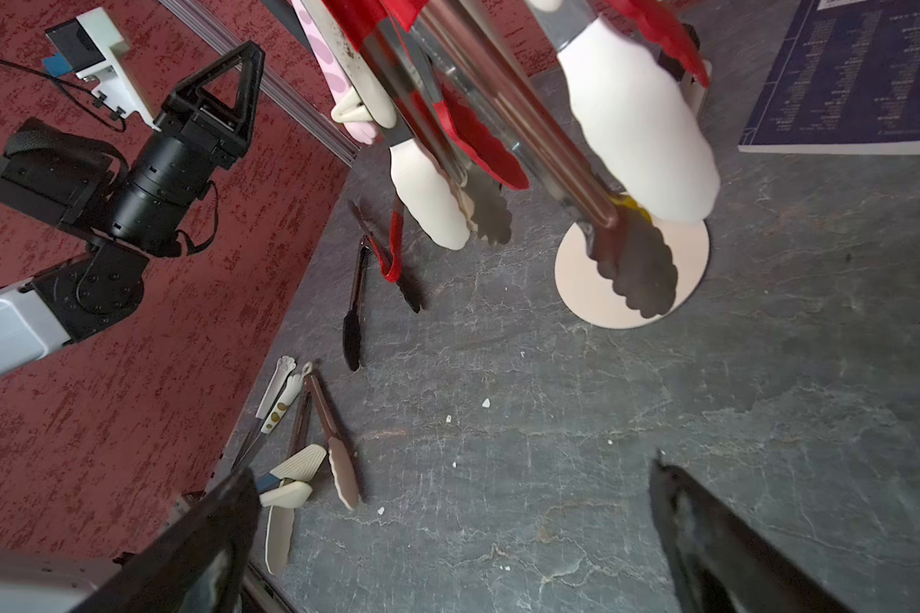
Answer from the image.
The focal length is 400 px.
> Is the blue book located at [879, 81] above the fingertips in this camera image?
Yep.
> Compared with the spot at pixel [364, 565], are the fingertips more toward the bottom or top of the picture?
The fingertips are nearer the top of the picture than the spot at pixel [364, 565].
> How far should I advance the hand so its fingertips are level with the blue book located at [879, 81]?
The along-axis distance from the fingertips to the blue book located at [879, 81] works out to 27.8 cm.
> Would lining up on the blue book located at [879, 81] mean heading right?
yep
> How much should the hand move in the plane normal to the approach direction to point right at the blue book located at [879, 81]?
To center the blue book located at [879, 81] on the tool axis, the gripper moves 32.9 cm right and 6.7 cm up.
